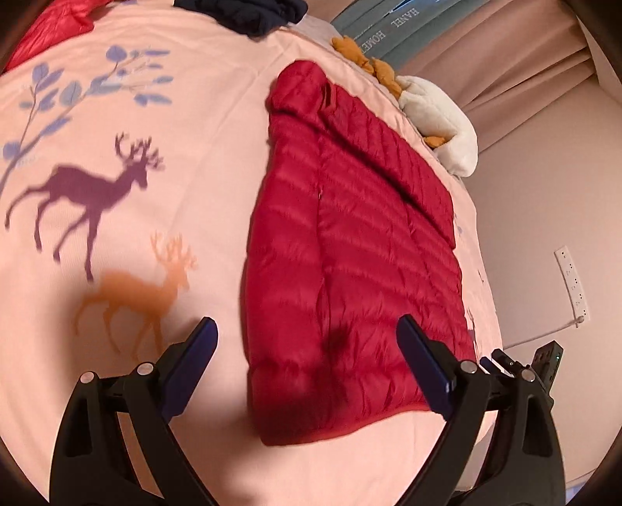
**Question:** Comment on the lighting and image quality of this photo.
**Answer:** The scene is lit well enough to see clearly, with wide-angle distortion and dark corners.

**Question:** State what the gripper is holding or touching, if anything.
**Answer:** Nothing visible

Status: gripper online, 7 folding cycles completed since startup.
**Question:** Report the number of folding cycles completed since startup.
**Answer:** 7 cycles

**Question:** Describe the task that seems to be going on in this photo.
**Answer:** A red quilted garment seems to be being folded on a bed.

**Question:** How much distance separates the camera from the pink bedsheet at <194, 187> in cm?
**Answer:** 15.2 cm

